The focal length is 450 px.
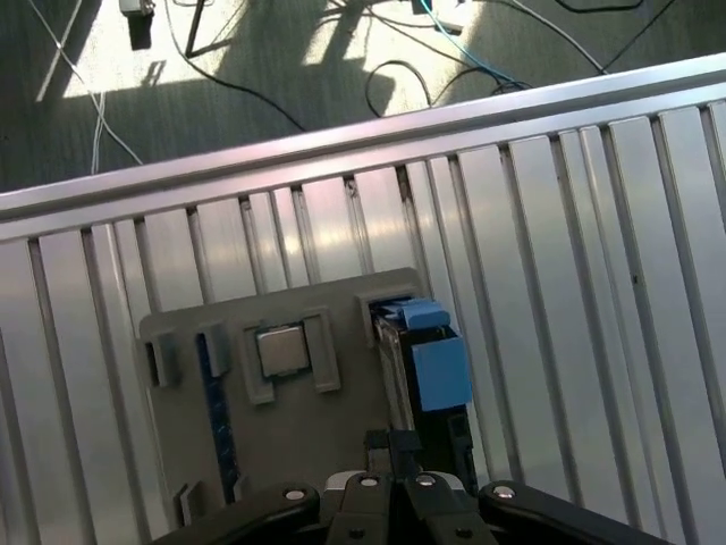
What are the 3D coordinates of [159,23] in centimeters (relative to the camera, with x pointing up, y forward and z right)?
(66.7, 116.9, -52.7)

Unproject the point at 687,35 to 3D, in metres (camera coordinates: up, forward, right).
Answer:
(0.658, 1.213, 0.892)

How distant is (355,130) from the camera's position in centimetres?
33.6

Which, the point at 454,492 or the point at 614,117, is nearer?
the point at 454,492

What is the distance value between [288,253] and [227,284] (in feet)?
0.17

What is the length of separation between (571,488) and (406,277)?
0.662ft

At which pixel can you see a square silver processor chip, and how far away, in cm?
(281, 349), 31.5 cm

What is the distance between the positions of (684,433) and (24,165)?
4.776 feet

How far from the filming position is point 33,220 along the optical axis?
0.33 m

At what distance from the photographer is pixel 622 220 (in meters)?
0.34

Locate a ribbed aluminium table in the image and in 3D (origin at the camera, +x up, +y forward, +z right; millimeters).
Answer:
(566, 260), at (13, 338, 156)

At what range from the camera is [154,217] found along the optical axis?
0.33 m

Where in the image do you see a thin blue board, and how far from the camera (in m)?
[221, 437], 0.305 m

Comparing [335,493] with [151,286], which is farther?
[151,286]

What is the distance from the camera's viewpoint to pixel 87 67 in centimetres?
116.8

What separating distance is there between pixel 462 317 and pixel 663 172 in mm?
193

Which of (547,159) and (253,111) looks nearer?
(547,159)

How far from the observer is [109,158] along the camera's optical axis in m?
1.17

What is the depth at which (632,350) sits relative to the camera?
1.107 feet

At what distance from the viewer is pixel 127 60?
116.8 cm
